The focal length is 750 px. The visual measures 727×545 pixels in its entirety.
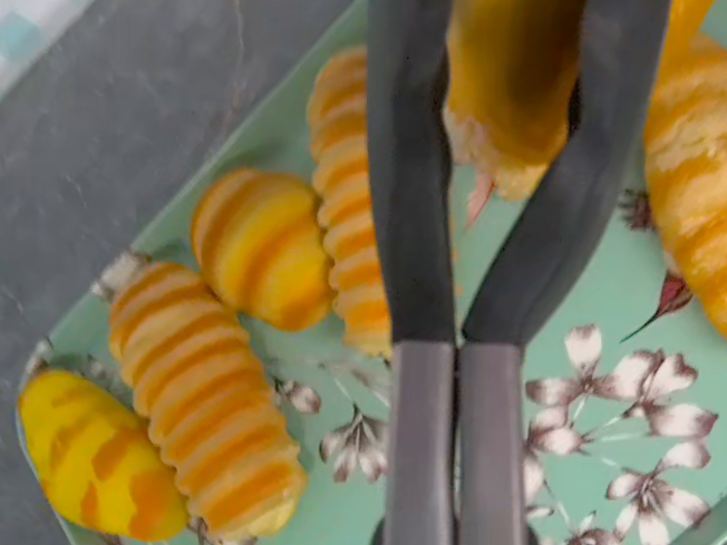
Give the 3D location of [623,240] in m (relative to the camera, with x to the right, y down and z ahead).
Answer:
(0.123, -0.013, 0.343)

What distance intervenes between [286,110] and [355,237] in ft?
0.352

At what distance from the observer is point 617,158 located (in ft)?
0.305

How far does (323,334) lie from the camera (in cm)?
39.6

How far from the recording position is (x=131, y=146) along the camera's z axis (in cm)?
48.8

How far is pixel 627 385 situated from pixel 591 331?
0.094 ft

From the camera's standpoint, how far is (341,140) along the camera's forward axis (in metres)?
0.370

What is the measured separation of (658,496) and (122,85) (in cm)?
38.9

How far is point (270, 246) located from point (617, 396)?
177mm

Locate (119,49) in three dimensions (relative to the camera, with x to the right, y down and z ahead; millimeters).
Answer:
(-145, -123, 509)

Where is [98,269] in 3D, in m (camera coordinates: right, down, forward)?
(-0.155, 0.002, 0.477)

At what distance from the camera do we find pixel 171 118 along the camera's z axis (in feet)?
1.573

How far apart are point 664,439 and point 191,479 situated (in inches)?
8.79

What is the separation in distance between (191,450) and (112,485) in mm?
53

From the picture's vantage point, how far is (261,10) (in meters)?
0.470

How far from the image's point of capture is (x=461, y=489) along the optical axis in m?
0.077

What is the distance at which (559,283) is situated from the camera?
90 millimetres

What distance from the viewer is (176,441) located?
14.60 inches
